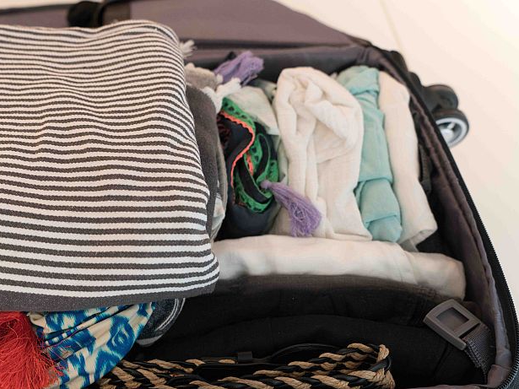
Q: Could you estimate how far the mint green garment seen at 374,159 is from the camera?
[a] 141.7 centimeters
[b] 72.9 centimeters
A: [b]
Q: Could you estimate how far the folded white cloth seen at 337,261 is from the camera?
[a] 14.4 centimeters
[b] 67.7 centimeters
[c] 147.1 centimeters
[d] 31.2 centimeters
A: [b]
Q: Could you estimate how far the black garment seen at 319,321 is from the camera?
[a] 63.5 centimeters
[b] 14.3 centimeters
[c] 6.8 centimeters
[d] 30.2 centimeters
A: [a]
